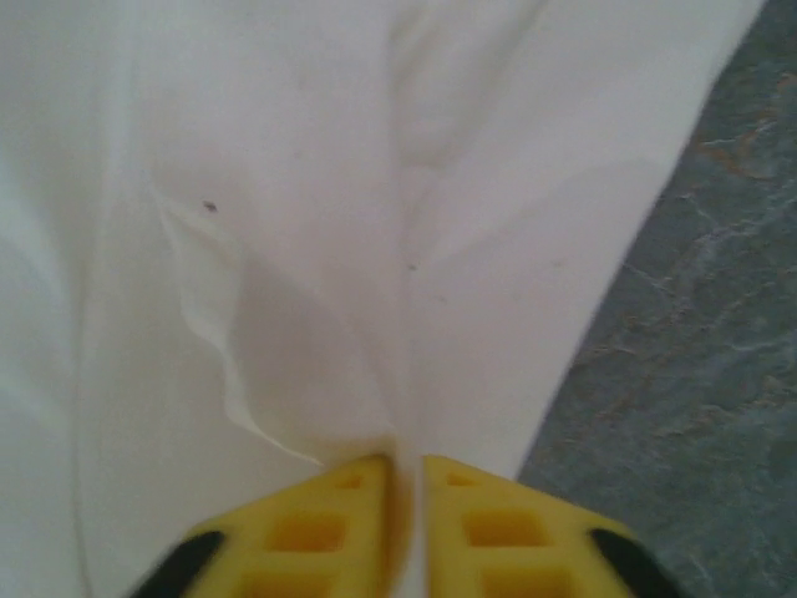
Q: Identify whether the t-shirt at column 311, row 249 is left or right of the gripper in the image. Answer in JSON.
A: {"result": "left"}
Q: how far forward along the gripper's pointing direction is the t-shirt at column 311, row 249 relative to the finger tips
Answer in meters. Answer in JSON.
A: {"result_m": 0.049}
